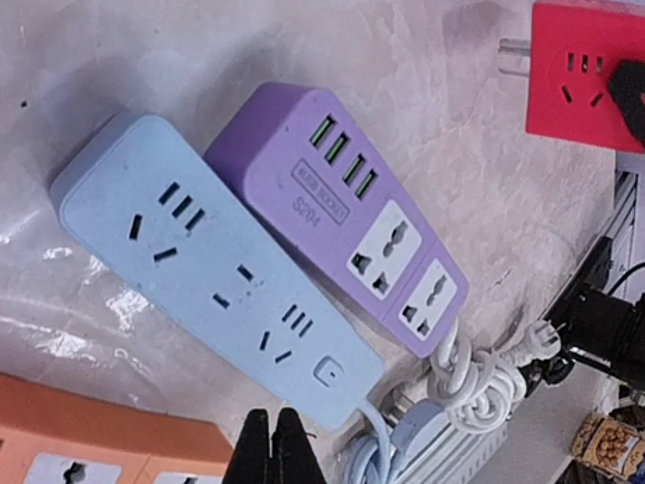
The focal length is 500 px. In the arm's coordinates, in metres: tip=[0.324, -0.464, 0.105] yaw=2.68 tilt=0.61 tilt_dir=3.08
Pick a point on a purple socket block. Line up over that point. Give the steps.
Purple socket block: at (336, 220)
Going straight down, the gripper lands at: (150, 305)
Error right in the image: about 0.073 m
Error up in the image: about 0.015 m
Image right, in the arm's axes = (cos(yaw), sin(yaw)) = (cos(2.68), sin(2.68)) = (-0.895, 0.445)
Image up, in the arm's axes = (-sin(yaw), cos(yaw)) = (-0.445, -0.895)
Move = error right * image right + error up * image up = 0.073 * (-0.895, 0.445) + 0.015 * (-0.445, -0.895) = (-0.072, 0.019) m
Goal = tip + move = (0.324, -0.464) + (-0.072, 0.019) = (0.252, -0.445) m
Length of the move = sqrt((-0.072)^2 + 0.019^2) = 0.074 m
Lined up to begin with (within 0.02 m)? 0.074 >= 0.02, so no
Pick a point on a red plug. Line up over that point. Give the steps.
Red plug: at (585, 35)
Going straight down, the gripper lands at: (150, 305)
Error right in the image: about 0.159 m
Error up in the image: about 0.088 m
Image right, in the arm's axes = (cos(yaw), sin(yaw)) = (cos(2.68), sin(2.68)) = (-0.895, 0.445)
Image up, in the arm's axes = (-sin(yaw), cos(yaw)) = (-0.445, -0.895)
Move = error right * image right + error up * image up = 0.159 * (-0.895, 0.445) + 0.088 * (-0.445, -0.895) = (-0.181, -0.008) m
Goal = tip + move = (0.324, -0.464) + (-0.181, -0.008) = (0.143, -0.472) m
Length of the move = sqrt((-0.181)^2 + (-0.008)^2) = 0.181 m
Lined up to begin with (within 0.02 m)? 0.181 >= 0.02, so no
